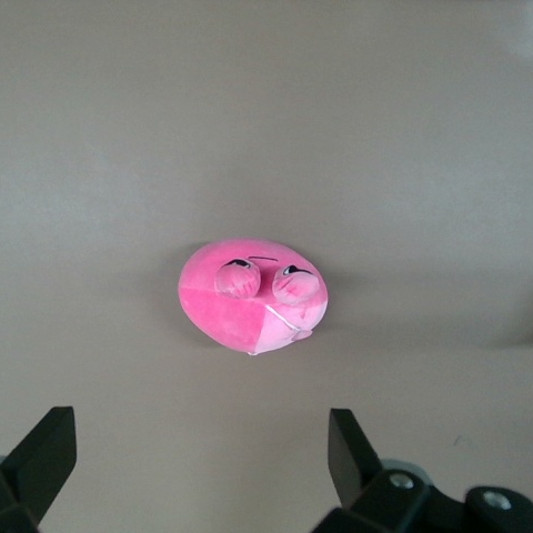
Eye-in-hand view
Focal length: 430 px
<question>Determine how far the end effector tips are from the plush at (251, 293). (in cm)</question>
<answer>The plush at (251, 293) is 28.5 centimeters away.</answer>
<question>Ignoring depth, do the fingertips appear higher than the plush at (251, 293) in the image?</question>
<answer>No.</answer>
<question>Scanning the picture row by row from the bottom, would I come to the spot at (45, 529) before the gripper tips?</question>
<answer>Yes.</answer>
